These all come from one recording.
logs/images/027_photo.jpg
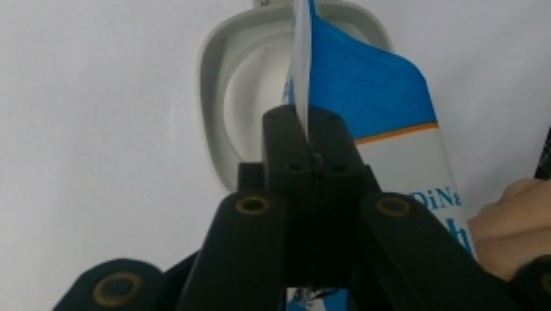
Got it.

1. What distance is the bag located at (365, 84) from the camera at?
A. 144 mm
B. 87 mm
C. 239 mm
A
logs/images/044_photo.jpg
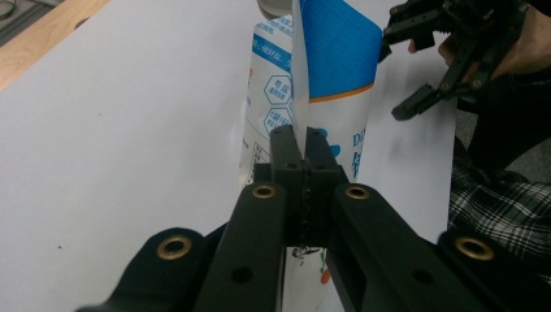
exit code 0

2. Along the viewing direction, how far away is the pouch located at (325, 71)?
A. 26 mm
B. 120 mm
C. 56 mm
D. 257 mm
B
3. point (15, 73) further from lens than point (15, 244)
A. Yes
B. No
A
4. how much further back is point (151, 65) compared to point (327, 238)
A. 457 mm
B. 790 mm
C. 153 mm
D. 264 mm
D
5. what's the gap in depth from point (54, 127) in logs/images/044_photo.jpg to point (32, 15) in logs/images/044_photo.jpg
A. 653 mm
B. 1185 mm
B
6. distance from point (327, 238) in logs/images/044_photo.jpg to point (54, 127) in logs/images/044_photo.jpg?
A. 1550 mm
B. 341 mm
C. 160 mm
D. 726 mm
B
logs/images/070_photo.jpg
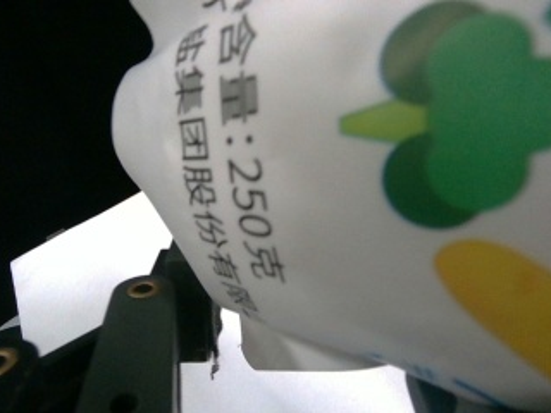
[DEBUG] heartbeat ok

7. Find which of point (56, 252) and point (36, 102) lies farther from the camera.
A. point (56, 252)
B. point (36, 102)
B
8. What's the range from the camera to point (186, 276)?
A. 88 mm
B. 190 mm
A
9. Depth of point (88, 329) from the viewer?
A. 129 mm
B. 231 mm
B
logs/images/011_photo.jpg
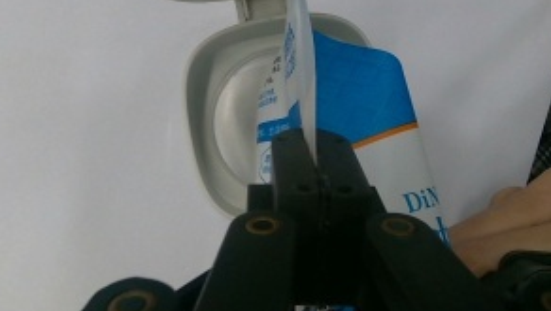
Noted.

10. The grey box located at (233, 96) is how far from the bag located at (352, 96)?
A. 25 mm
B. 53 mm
B
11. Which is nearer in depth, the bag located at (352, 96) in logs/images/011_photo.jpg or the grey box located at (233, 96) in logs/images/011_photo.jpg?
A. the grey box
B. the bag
B
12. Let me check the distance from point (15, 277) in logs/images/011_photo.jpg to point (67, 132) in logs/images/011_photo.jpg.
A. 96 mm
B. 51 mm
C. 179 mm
A
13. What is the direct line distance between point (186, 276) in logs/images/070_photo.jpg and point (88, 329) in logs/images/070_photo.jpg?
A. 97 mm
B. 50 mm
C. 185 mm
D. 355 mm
C
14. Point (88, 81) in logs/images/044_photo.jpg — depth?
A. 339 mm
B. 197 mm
A
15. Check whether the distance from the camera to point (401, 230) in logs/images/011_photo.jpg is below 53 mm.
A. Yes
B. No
B
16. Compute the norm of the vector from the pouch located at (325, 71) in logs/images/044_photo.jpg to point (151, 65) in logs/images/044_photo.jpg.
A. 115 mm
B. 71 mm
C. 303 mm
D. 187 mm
C
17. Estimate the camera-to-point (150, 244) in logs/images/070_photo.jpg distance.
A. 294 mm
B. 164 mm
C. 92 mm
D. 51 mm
A
